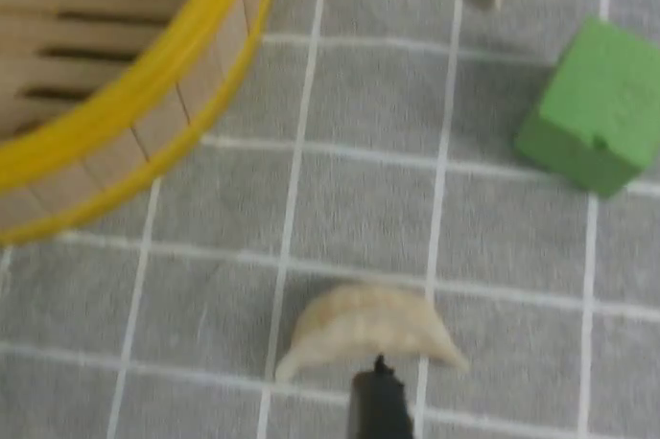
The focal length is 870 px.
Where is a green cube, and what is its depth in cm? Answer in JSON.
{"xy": [598, 125], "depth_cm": 25.6}
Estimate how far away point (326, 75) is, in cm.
30.7
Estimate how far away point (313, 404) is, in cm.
28.0
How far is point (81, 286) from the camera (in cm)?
30.0
